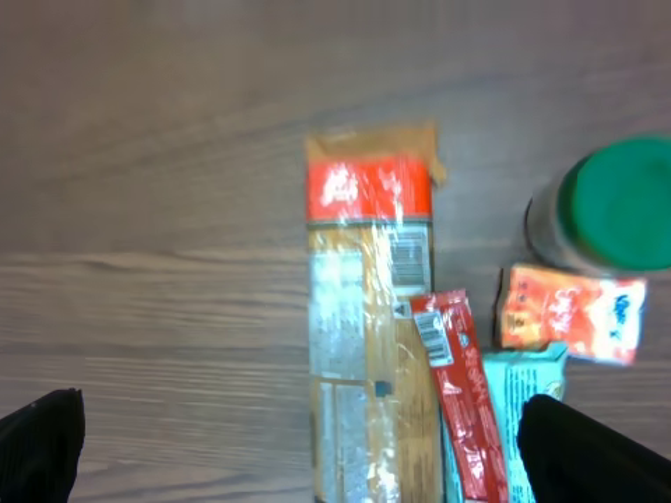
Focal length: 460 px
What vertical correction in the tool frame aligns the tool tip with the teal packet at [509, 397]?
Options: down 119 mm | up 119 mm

down 119 mm

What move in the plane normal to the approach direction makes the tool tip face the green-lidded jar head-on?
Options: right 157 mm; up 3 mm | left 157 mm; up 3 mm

right 157 mm; up 3 mm

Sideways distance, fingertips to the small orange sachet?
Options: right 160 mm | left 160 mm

right 160 mm

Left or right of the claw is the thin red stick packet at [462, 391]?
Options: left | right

right

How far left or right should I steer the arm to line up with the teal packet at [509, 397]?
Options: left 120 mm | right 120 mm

right 120 mm

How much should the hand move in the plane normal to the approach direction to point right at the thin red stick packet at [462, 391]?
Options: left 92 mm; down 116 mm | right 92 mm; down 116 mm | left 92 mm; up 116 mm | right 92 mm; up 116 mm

right 92 mm; down 116 mm

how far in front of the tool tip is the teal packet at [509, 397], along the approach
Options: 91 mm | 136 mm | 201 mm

136 mm

